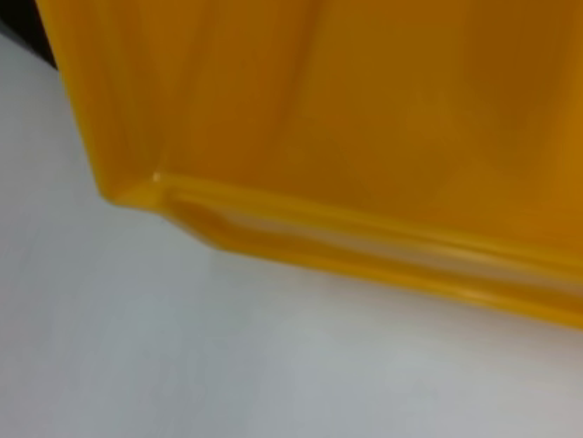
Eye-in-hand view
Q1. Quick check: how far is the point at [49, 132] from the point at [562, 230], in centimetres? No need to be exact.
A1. Around 16 centimetres.

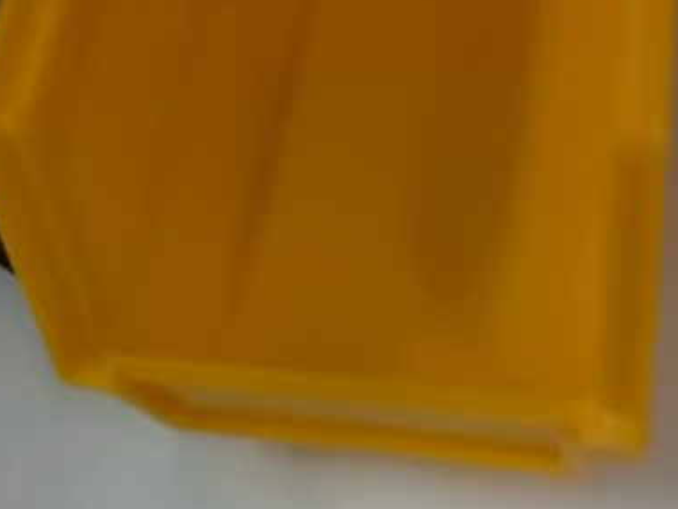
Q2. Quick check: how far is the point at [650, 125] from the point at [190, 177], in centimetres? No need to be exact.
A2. Around 14 centimetres.

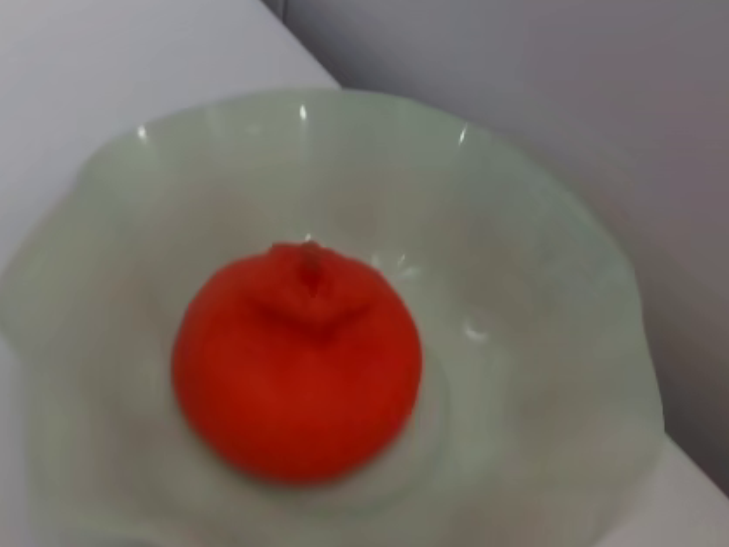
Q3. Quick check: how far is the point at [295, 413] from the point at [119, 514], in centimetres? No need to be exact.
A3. Around 6 centimetres.

